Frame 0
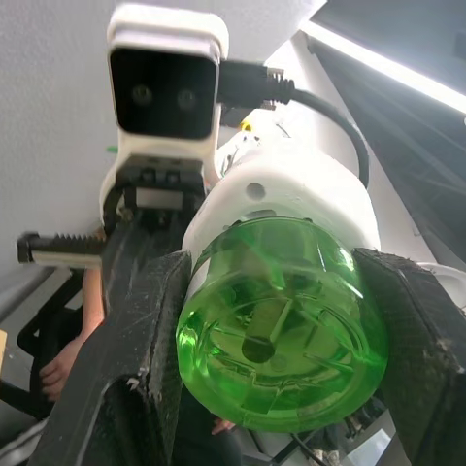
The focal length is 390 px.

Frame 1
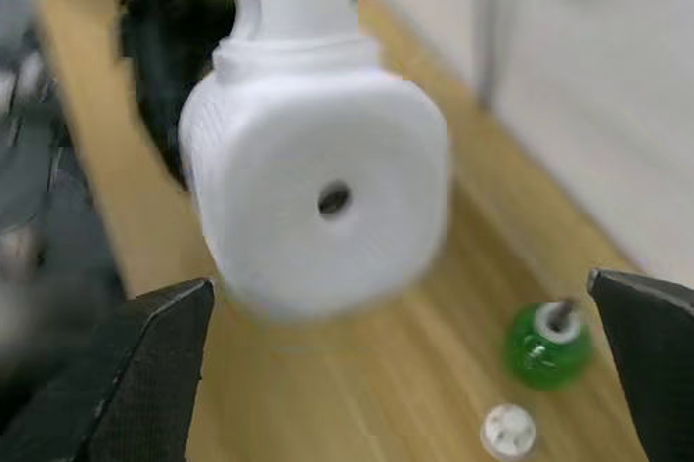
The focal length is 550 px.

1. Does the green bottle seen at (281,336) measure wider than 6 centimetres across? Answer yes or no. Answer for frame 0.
no
